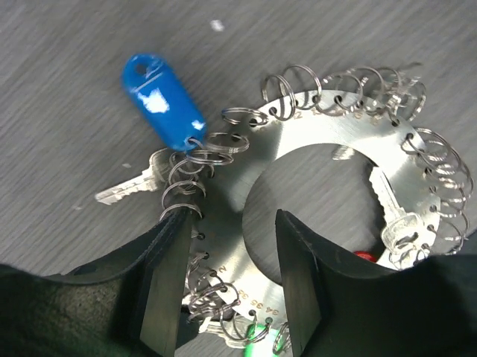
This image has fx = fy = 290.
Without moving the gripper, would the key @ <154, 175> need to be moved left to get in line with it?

No.

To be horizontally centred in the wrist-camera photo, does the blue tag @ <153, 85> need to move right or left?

Right.

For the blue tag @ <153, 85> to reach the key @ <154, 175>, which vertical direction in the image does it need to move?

Down.

